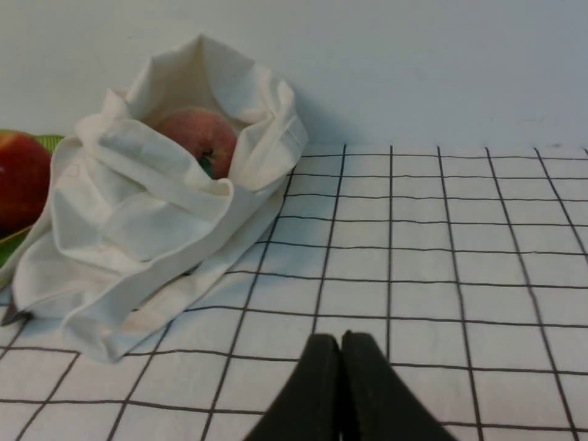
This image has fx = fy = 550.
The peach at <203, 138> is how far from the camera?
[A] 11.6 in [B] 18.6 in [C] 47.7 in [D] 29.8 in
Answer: [B] 18.6 in
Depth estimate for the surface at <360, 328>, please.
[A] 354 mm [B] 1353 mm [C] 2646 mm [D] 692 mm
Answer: [A] 354 mm
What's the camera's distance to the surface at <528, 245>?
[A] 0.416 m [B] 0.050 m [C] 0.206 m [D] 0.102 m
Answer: [A] 0.416 m
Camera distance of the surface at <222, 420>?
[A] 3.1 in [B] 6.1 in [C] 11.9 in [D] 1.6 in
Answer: [C] 11.9 in
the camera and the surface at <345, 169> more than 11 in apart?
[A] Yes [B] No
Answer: [A] Yes
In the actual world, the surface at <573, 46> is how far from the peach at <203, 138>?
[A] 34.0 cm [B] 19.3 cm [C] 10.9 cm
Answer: [A] 34.0 cm
